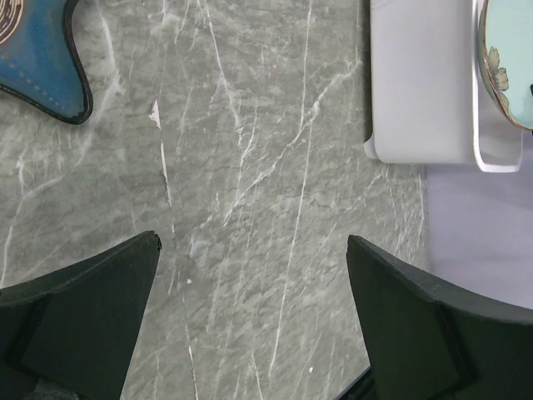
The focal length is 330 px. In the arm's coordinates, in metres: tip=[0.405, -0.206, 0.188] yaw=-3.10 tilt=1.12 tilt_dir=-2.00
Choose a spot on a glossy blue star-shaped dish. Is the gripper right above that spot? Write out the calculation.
Glossy blue star-shaped dish: at (42, 70)
Spot straight below the gripper: (120, 228)
Error right in the picture ≈ -0.064 m
Error up in the picture ≈ 0.110 m
Picture right, in the arm's axes = (cos(yaw), sin(yaw)) = (cos(-3.10), sin(-3.10)) = (-0.999, -0.042)
Picture up, in the arm's axes = (-sin(yaw), cos(yaw)) = (0.042, -0.999)
Move = error right · picture right + error up · picture up = -0.064 · (-0.999, -0.042) + 0.110 · (0.042, -0.999) = (0.069, -0.107) m
Goal = tip + move = (0.405, -0.206) + (0.069, -0.107) = (0.474, -0.313) m
Length of the move = √(0.069² + (-0.107)²) = 0.127 m
Lined up (within 0.02 m)? 0.127 ≥ 0.02, so no
